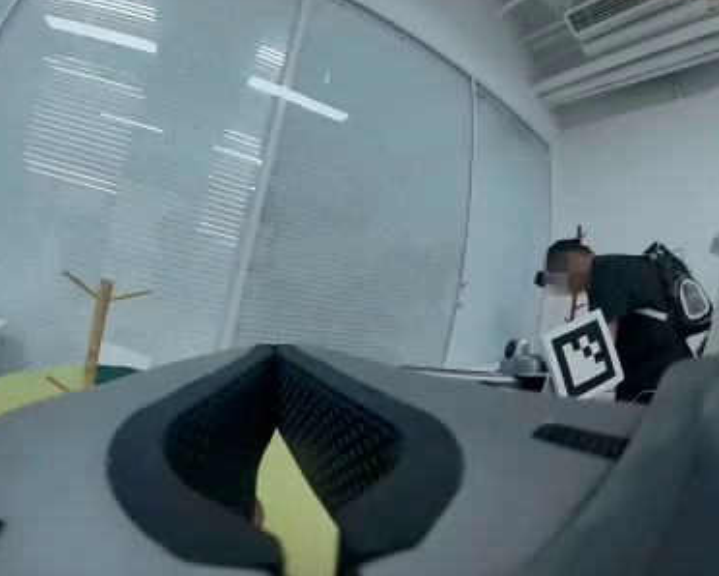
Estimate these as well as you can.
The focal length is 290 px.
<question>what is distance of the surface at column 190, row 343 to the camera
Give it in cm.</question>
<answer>84.8 centimeters</answer>
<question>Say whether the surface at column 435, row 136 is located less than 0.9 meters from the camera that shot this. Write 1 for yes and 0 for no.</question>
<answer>0</answer>
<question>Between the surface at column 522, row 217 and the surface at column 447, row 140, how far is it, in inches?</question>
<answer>33.4 inches</answer>
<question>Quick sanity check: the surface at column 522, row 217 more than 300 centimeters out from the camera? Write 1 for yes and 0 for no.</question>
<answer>0</answer>
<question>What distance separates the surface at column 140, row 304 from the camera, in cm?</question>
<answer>73.6 centimeters</answer>
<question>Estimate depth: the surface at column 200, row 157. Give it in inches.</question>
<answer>29.6 inches</answer>
